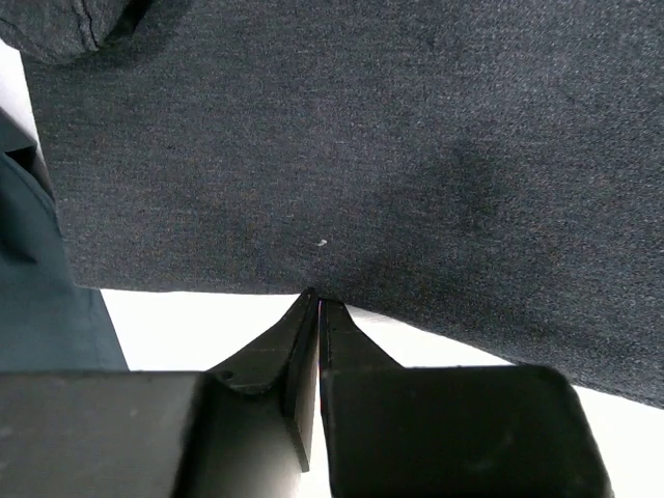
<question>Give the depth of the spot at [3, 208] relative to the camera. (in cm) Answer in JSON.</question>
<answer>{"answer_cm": 23.9}</answer>
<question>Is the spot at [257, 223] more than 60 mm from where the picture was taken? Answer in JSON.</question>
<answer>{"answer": true}</answer>
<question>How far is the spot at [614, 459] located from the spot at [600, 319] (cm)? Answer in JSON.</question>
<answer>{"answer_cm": 4.7}</answer>
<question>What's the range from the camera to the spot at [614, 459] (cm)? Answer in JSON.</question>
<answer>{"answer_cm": 11.8}</answer>
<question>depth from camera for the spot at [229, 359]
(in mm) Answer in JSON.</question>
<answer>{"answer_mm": 86}</answer>
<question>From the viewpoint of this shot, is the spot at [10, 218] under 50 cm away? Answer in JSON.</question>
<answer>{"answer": true}</answer>
